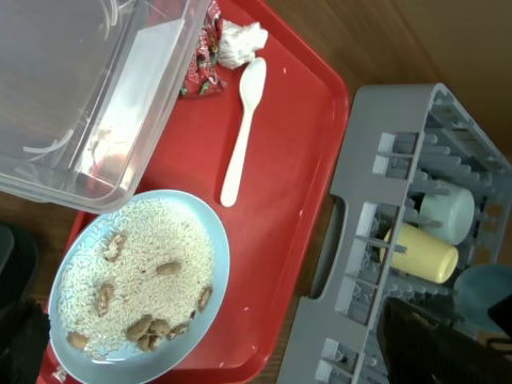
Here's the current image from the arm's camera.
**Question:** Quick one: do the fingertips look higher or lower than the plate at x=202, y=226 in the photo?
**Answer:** lower

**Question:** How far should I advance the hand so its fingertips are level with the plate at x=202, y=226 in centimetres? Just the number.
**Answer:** 23.3

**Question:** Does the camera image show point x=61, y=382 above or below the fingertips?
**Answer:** below

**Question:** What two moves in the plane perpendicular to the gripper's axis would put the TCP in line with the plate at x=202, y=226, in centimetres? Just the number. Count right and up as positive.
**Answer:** [-1.0, -11.5]

